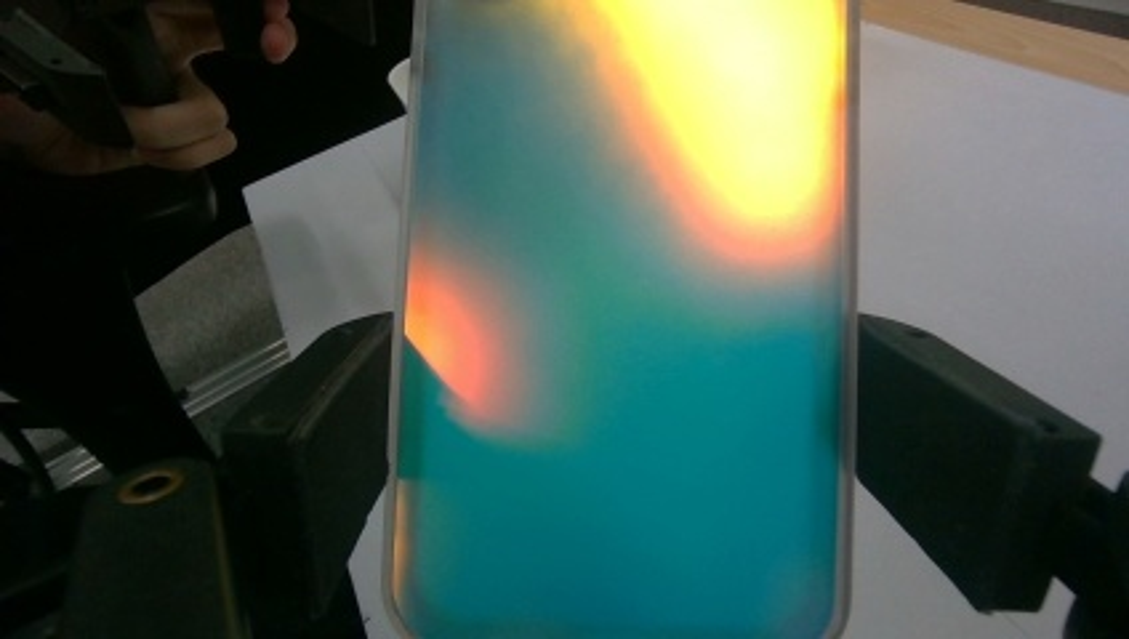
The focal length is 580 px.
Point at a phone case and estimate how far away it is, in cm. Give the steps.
Position in the image: (627, 331)
Edge pixels: (404, 318), (852, 320)
Size in pixels = sqrt((852 - 404)**2 + (320 - 318)**2) = 448 px
True size ~ 6.3 cm
Depth = focal length * true size / size in pixels = 580 * 6.3 / 448 = 8.2 cm
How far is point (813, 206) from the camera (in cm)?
8.3
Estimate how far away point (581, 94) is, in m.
0.083
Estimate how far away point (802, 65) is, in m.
0.084
